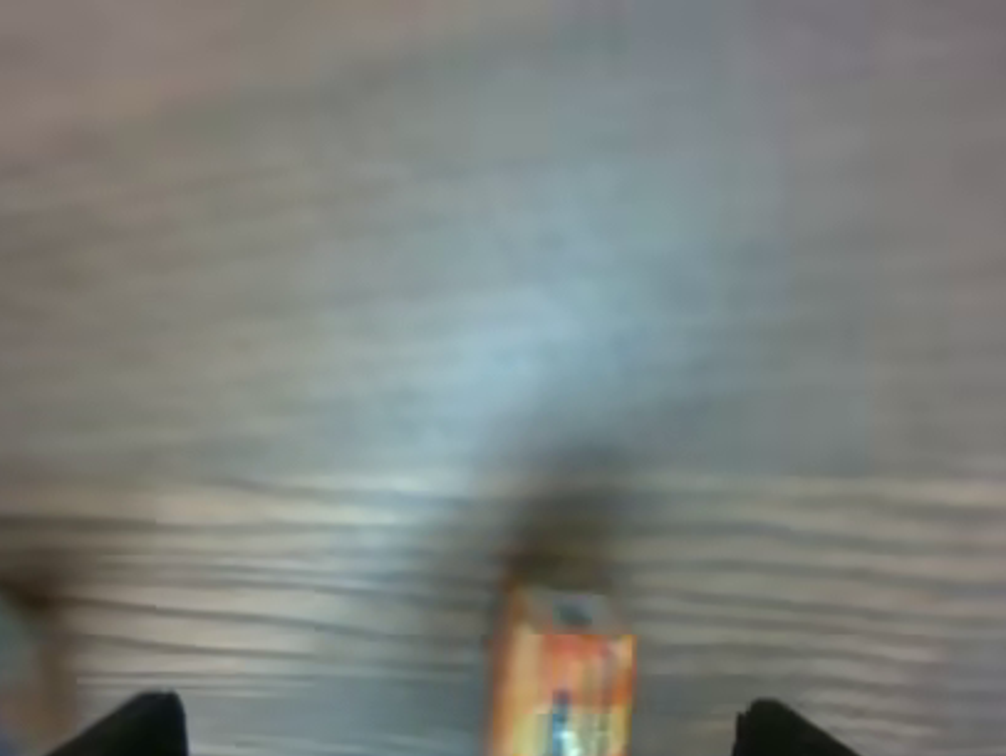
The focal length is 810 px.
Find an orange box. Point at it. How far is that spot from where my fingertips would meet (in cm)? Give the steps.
Where the fingertips would meet: pixel (464, 738), depth ≈ 9.5 cm
Orange box: pixel (563, 643), depth ≈ 15.3 cm
Ahead = object depth − fingertip depth = 15.3 − 9.5 = 5.8 cm
Right of the fingertips ≈ 1.9 cm
Down from the fingertips ≈ 0.3 cm
Distance = √(ahead² + right² + down²) = √(5.8² + 1.9² + 0.3²) = 6.1 cm
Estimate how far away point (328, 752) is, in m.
0.209
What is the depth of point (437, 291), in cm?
20.7
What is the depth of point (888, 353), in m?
0.198
